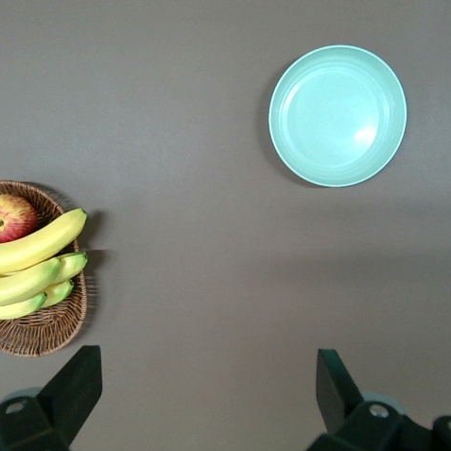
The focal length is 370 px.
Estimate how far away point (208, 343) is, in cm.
60.4
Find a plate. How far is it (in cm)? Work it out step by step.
Location: (338, 114)
Endpoints: (338, 45), (338, 186)
Size in the image = 186 − 45 = 141 px
Real size ≈ 19.8 cm
Distance from the camera = focal length × real size ÷ size in the image = 370 × 19.8 ÷ 141 = 52.0 cm
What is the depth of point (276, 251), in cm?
58.0
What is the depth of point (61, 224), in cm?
51.2
